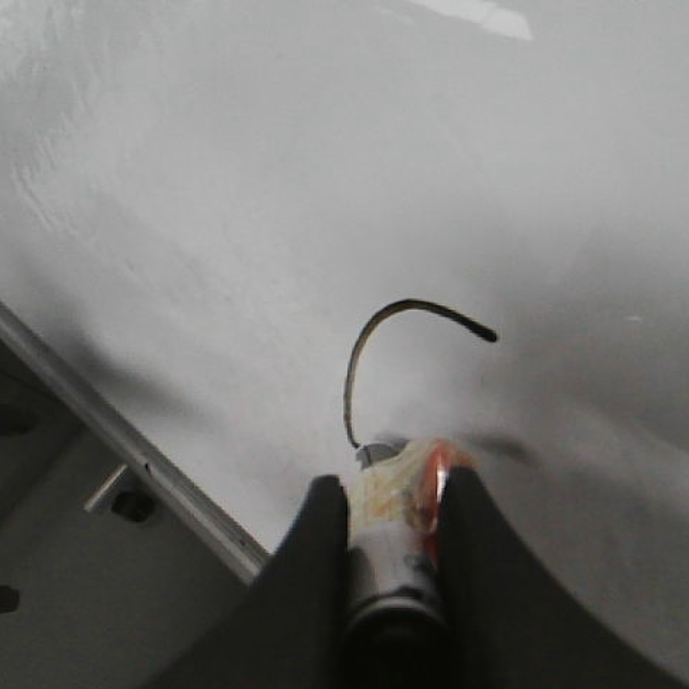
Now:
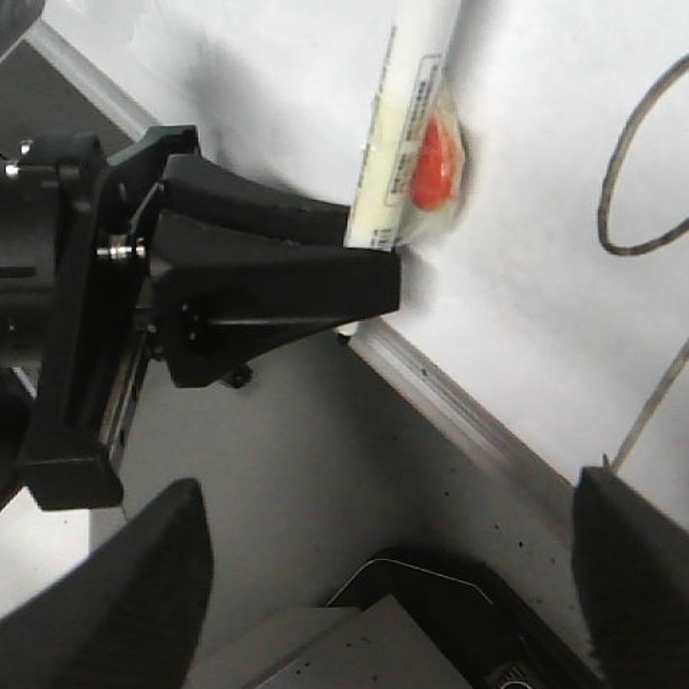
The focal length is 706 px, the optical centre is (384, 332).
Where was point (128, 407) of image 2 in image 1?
moved
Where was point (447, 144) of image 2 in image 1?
moved
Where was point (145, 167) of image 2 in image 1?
moved
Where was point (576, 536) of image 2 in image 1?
on the gripper
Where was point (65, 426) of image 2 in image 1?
moved
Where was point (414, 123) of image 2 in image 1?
moved
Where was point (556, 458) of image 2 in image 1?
hidden
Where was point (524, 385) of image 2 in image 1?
hidden
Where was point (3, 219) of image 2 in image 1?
moved
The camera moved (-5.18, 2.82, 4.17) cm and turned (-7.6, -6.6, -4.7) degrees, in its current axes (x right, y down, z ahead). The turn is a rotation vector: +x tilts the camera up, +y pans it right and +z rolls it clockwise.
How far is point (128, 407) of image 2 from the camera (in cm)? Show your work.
In image 1: it moved, so can't triangulate
Depth by eye: about 19.8 cm
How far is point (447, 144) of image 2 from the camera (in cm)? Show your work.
In image 1: it moved, so can't triangulate
Depth by eye: about 20.0 cm
